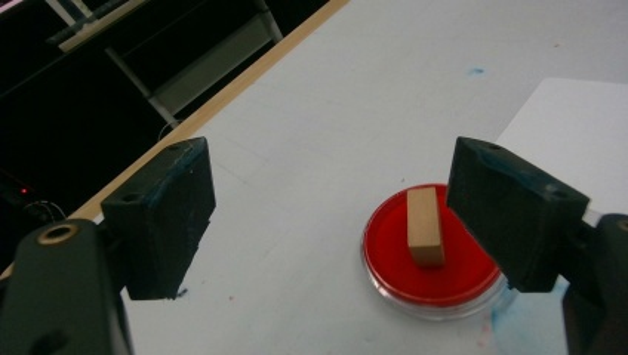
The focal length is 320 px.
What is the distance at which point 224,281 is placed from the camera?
233 mm

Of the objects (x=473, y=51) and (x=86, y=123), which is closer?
(x=473, y=51)

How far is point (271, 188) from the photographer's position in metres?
0.281

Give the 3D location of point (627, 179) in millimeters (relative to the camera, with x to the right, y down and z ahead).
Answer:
(169, 1, 172)

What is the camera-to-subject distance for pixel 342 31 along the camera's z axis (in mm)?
434

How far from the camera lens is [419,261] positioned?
165 millimetres

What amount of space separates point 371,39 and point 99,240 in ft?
1.272

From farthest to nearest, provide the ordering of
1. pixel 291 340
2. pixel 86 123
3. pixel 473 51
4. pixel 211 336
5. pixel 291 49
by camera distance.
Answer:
1. pixel 86 123
2. pixel 291 49
3. pixel 473 51
4. pixel 211 336
5. pixel 291 340

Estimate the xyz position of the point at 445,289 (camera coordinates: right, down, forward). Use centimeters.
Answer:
(6.5, 5.5, 15.9)

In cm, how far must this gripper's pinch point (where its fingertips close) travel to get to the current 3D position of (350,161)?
16.0

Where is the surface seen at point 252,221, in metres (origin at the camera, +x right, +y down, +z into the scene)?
(-0.050, 0.035, 0.263)

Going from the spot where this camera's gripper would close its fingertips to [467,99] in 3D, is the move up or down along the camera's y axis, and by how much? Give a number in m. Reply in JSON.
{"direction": "up", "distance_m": 0.058}

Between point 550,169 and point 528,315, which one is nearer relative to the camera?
point 528,315

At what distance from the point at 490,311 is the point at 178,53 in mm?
1747

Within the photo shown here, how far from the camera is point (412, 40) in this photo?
1.148 ft

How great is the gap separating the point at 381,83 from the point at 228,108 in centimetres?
20.3

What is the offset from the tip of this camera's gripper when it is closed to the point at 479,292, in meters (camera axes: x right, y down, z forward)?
(0.074, 0.059, 0.045)

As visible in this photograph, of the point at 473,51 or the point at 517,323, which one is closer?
the point at 517,323

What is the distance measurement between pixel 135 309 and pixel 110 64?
1.553 m

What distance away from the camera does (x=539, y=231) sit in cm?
7.1

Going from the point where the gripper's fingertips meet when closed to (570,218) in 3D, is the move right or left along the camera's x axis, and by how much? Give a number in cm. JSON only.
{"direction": "right", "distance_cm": 5.1}

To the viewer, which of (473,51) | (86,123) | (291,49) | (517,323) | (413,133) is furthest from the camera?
(86,123)

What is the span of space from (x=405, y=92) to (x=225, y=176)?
19.0 cm

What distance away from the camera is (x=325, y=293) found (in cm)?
19.7

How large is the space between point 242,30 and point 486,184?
1.868 metres

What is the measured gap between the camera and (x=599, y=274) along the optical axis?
0.197 ft

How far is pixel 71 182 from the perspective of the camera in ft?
5.098
